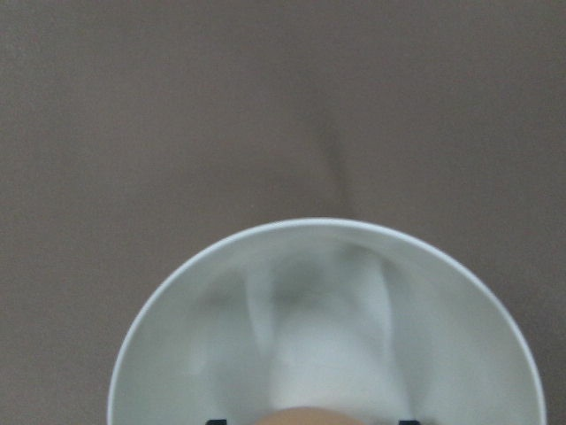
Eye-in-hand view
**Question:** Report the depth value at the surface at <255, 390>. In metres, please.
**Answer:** 0.161

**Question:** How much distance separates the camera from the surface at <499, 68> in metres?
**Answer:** 0.149

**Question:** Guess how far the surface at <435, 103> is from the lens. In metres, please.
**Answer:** 0.151

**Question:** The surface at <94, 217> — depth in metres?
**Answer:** 0.162

